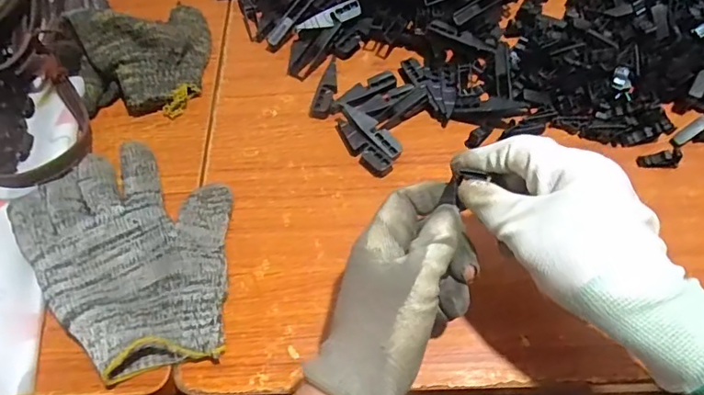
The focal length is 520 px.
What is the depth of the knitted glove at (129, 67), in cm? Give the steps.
Edge pixels: (72, 37), (211, 37)
Physical span ≈ 12.7 cm
Apparent span = 211 - 72 = 139 px
Depth = focal length × physical span / apparent span = 520 × 12.7 / 139 = 47.5 cm
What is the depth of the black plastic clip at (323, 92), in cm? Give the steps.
Edge pixels: (334, 57), (315, 118)
Physical span ≈ 5.8 cm
Apparent span = √((334 - 315)² + (118 - 57)²) = 64 px
Depth = focal length × physical span / apparent span = 520 × 5.8 / 64 = 47.1 cm
